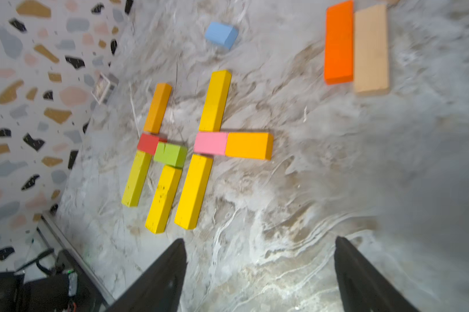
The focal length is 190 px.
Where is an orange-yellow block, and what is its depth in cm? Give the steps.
Position in the image: (246, 145)
Edge pixels: (248, 158), (250, 132)
Apparent span = √((250 - 248)² + (158 - 132)²) = 26 px
Real span ≈ 3.0 cm
Depth = focal length · real span / apparent span = 190 · 3.0 / 26 = 21.9 cm
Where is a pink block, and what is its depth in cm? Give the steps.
Position in the image: (210, 144)
Edge pixels: (210, 154), (211, 132)
Apparent span = √((211 - 210)² + (154 - 132)²) = 22 px
Real span ≈ 2.9 cm
Depth = focal length · real span / apparent span = 190 · 2.9 / 22 = 25.0 cm
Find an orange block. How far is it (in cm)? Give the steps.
Position in the image: (339, 37)
Edge pixels: (338, 83), (339, 3)
Apparent span = √((339 - 338)² + (83 - 3)²) = 80 px
Real span ≈ 8.9 cm
Depth = focal length · real span / apparent span = 190 · 8.9 / 80 = 21.1 cm
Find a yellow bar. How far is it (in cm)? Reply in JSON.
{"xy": [162, 203], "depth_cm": 28.7}
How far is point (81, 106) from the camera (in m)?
0.587
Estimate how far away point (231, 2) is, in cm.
34.8
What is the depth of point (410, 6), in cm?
19.6
